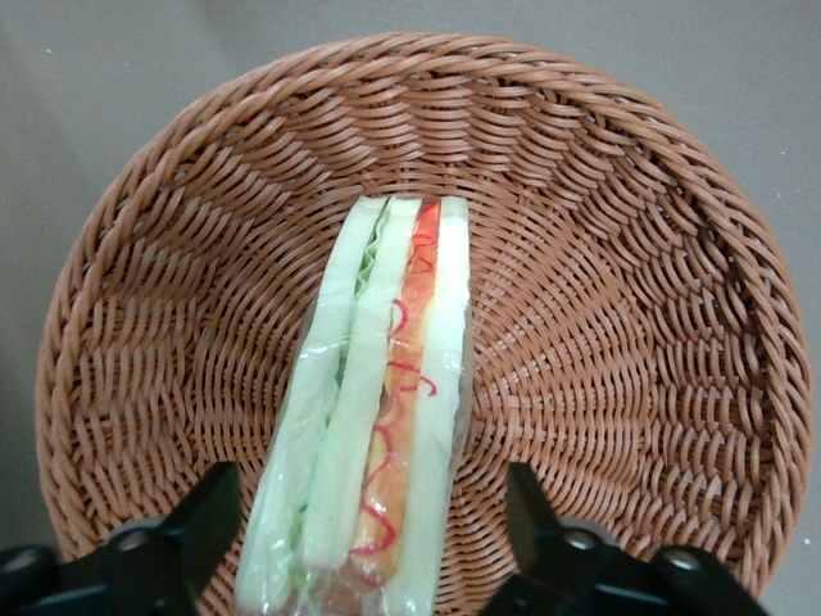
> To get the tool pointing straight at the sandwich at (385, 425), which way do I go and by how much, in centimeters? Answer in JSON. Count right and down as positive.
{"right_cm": 0.4, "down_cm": -2.5}
